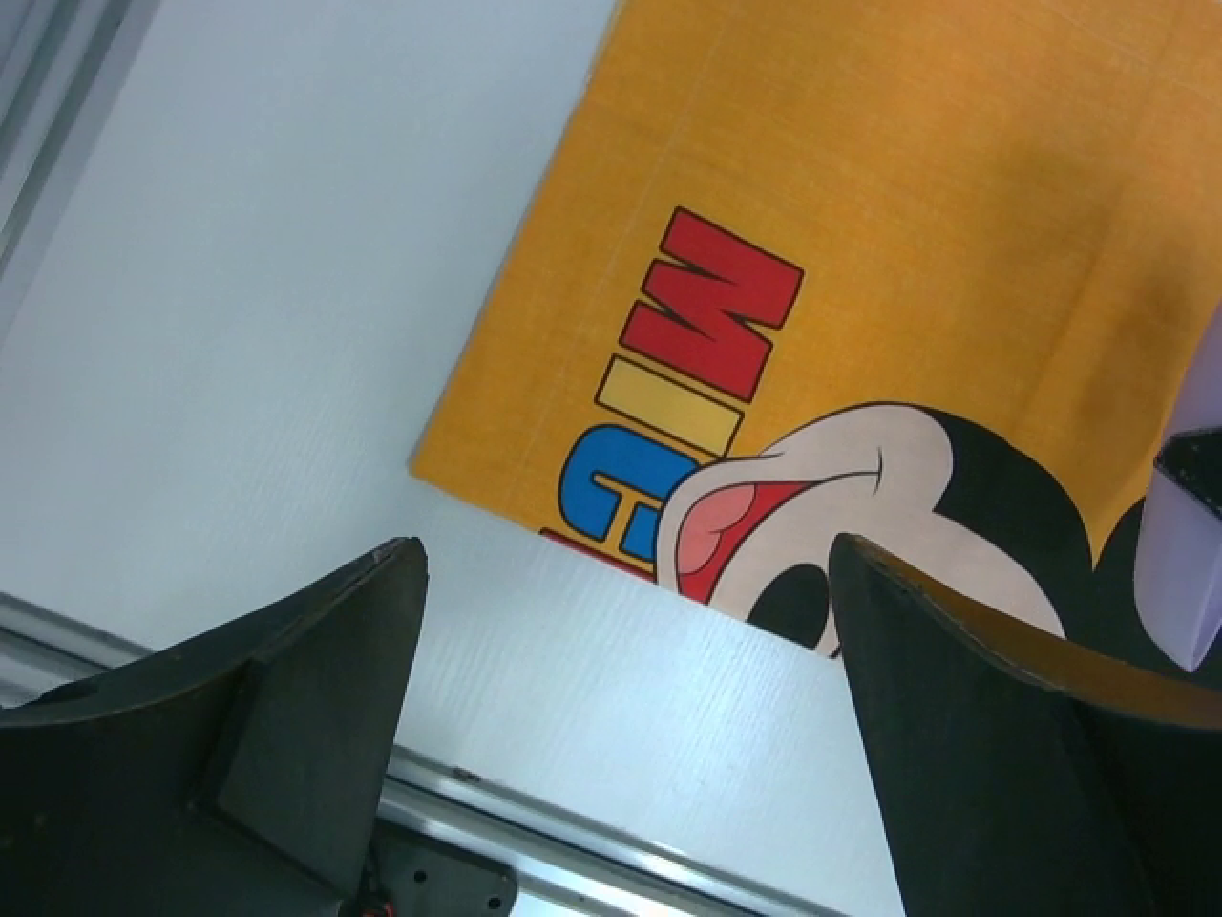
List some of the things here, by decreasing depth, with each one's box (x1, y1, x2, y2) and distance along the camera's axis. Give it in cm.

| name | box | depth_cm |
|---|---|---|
| orange cartoon cloth | [412, 0, 1222, 659] | 39.2 |
| light purple object | [1134, 308, 1222, 671] | 26.4 |

